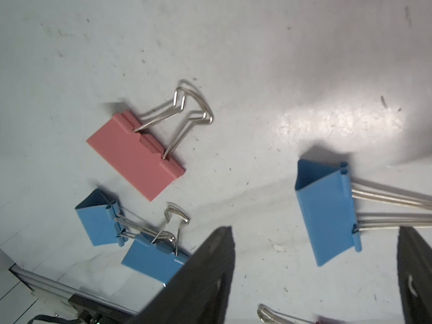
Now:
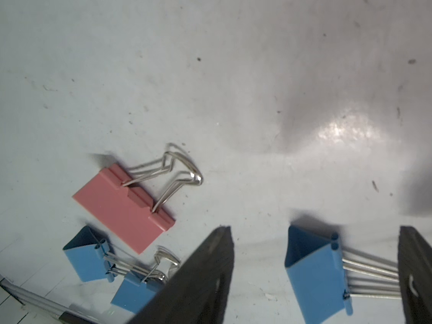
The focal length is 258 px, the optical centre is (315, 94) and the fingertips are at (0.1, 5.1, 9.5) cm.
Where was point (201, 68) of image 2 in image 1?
out of view
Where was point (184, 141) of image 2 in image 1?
[195, 75]
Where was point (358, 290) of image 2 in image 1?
[368, 225]
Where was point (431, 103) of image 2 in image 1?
out of view
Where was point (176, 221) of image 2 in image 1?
[187, 170]
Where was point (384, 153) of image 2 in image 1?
[392, 62]
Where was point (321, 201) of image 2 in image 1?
[330, 127]
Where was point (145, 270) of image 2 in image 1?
[154, 232]
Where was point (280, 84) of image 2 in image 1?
out of view
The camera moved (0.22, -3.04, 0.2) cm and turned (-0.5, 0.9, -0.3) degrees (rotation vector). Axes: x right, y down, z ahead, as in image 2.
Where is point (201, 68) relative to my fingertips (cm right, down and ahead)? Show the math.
In image 1: out of view, so can't triangulate
Depth by eye ~ 9.8 cm
Right of the camera = (x - centre x) * depth / focal length = (201 - 315) * 9.8 / 258 = -4.3 cm
Down from the camera = (y - centre y) * depth / focal length = (68 - 94) * 9.8 / 258 = -1.0 cm
Offset = (right, down, depth) - fingertips = (-4.3, -1.0, 9.8) - (0.1, 5.1, 9.5) = (-4.4, -6.1, 0.3) cm
If I closed now, would that point be between the fingertips? no
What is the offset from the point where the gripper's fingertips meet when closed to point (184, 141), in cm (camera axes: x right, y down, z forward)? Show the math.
In image 1: (195, 75)
Lens distortion: small, but non-square pixels can throw off triangulation
Depth by eye ~ 12.1 cm
Right of the camera ~ -6.2 cm
Down from the camera ~ 2.0 cm
Offset = (right, down, depth) - fingertips = (-6.2, 2.0, 12.1) - (0.1, 5.1, 9.5) = (-6.3, -3.1, 2.6) cm
If I closed now, would that point be between the fingertips? no
